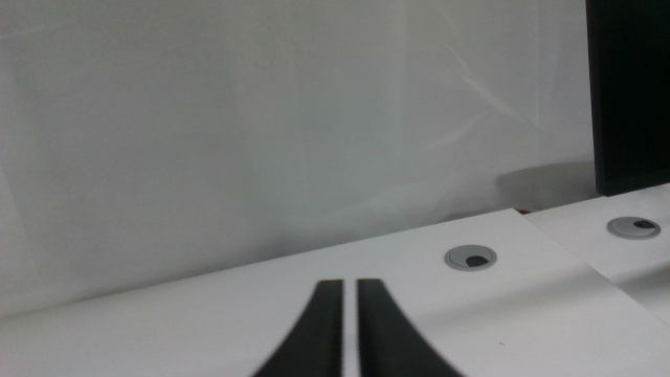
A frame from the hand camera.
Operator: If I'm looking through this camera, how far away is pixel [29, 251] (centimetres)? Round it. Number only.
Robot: 56
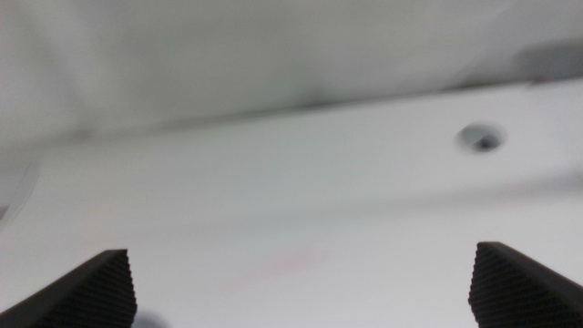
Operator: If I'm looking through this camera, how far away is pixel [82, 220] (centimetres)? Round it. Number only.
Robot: 57
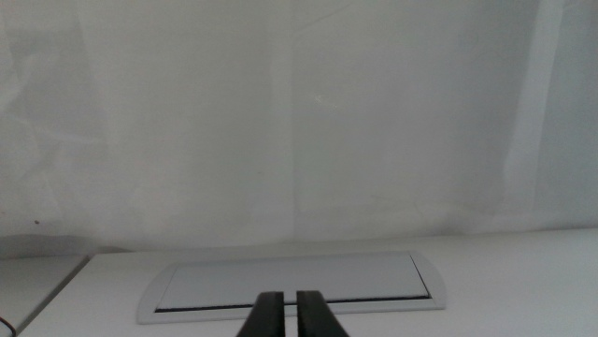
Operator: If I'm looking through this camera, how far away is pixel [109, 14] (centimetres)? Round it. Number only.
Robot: 49
